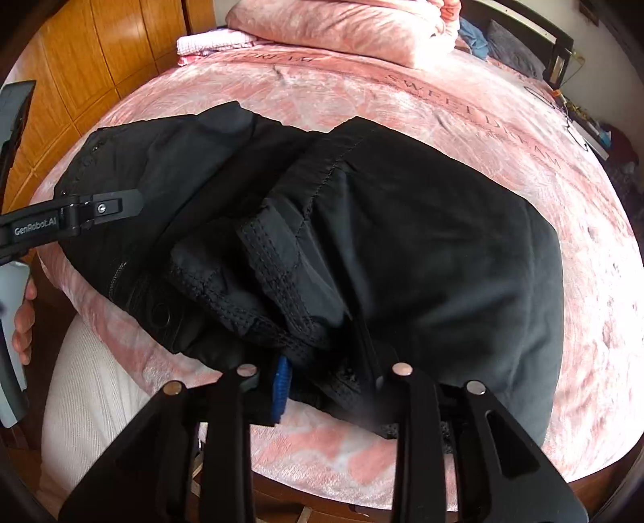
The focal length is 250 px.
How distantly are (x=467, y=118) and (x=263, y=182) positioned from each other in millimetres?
376

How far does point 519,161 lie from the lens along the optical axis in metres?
0.28

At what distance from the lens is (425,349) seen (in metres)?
0.11

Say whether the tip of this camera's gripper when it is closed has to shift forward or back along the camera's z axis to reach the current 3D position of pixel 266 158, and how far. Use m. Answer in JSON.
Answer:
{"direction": "forward", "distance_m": 0.066}

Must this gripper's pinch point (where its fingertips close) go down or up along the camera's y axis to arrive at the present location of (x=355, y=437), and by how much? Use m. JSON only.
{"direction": "down", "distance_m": 0.073}

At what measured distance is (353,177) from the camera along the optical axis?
0.14 meters

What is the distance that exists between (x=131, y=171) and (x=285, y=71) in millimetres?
356

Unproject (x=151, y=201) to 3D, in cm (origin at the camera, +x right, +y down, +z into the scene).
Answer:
(-15.0, -5.5, 17.3)

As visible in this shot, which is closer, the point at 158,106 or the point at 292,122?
the point at 292,122

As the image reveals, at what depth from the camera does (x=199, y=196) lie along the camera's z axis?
7.05 inches

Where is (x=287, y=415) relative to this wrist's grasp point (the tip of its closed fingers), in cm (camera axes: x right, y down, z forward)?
(-2.3, 5.9, 0.5)

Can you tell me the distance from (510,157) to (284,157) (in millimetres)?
344

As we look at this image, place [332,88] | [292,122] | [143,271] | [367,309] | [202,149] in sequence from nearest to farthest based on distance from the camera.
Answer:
[367,309] < [143,271] < [202,149] < [292,122] < [332,88]

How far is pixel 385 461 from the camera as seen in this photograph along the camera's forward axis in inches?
4.64

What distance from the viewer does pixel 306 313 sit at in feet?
0.37

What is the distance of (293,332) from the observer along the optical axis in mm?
112

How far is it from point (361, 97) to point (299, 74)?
0.506 feet

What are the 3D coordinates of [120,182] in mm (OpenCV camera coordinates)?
(-220, -89, 190)

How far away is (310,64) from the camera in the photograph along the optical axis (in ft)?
1.29

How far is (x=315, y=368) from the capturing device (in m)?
0.11

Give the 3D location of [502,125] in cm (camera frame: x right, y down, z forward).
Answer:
(35.5, -27.4, 33.2)

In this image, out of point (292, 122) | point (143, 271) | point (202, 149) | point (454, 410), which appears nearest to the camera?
point (454, 410)

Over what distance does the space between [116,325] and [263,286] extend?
0.17 metres

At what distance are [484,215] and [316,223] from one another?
10.5 centimetres

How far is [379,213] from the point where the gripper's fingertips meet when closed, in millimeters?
72

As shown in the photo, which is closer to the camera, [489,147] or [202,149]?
[202,149]
